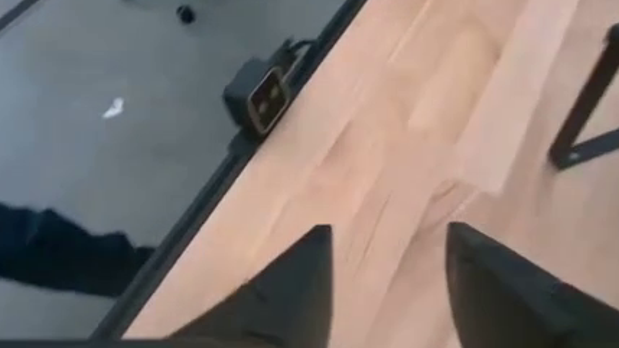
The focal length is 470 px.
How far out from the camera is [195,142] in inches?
59.00

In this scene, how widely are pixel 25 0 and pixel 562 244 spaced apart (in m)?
2.350

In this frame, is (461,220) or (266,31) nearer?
(461,220)

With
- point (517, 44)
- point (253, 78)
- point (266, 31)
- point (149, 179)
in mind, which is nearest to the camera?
point (253, 78)

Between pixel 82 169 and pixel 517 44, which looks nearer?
pixel 517 44

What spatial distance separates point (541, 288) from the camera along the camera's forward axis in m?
0.071

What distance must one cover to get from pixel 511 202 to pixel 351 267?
12.9 cm

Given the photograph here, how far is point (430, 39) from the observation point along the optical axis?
1.443ft

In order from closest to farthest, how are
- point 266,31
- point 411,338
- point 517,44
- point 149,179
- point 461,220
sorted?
point 411,338 → point 461,220 → point 517,44 → point 149,179 → point 266,31

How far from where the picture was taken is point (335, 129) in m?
0.402

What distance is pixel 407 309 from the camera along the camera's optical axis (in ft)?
1.027

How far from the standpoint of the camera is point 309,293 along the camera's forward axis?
71 mm

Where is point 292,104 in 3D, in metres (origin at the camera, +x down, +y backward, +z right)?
(-0.063, -0.425, -0.015)

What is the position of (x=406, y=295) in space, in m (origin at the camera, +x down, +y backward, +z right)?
(0.083, -0.319, 0.067)

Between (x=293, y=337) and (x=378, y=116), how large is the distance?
1.161ft

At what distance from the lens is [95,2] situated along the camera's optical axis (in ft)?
6.449

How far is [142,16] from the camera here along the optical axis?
186.8 centimetres

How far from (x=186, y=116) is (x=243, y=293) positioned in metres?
1.552

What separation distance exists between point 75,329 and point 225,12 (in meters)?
1.192

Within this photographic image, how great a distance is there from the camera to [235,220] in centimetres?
37.6

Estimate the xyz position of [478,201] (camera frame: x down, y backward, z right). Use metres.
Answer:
(0.021, -0.345, 0.128)

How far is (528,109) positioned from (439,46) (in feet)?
0.344
